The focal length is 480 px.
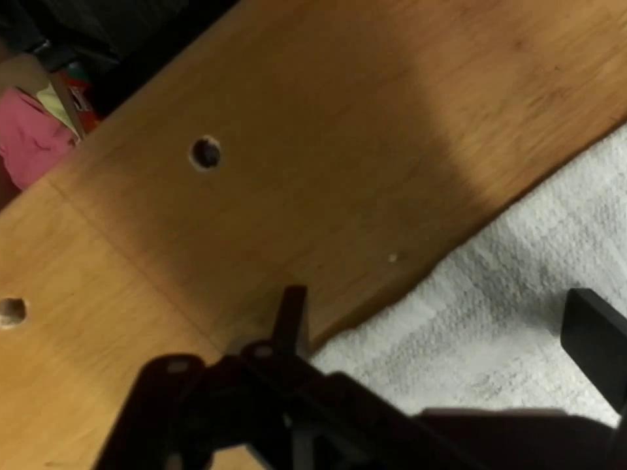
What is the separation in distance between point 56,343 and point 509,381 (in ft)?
0.508

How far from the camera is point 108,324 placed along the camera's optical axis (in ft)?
0.531

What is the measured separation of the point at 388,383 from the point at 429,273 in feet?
0.138

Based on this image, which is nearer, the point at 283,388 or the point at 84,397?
the point at 283,388

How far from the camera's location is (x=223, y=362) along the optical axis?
120 millimetres

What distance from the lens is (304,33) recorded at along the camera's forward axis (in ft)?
0.461

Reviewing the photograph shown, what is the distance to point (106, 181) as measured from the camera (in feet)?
0.493

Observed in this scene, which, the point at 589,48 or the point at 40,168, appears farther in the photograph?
the point at 40,168

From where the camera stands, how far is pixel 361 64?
0.468ft

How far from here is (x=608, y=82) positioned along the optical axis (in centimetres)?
14.5

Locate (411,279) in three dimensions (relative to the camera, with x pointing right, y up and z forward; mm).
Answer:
(33, -15, 160)

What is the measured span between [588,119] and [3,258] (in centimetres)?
18.9

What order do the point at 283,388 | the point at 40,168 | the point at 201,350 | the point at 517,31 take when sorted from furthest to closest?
the point at 40,168 → the point at 201,350 → the point at 517,31 → the point at 283,388

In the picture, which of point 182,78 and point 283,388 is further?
point 182,78

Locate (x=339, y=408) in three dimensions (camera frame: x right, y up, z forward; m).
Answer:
(0.005, -0.032, 0.087)

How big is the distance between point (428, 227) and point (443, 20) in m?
0.063

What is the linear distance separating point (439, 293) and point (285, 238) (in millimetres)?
55

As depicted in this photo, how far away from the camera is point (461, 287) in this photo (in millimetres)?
158

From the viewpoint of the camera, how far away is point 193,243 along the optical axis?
155mm

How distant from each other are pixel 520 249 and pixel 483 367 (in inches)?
1.74

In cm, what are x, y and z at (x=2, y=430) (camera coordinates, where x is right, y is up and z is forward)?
(-10.5, -6.6, 17.0)

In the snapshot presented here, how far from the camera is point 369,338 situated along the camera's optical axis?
0.162 m

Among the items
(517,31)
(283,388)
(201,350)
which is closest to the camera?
(283,388)
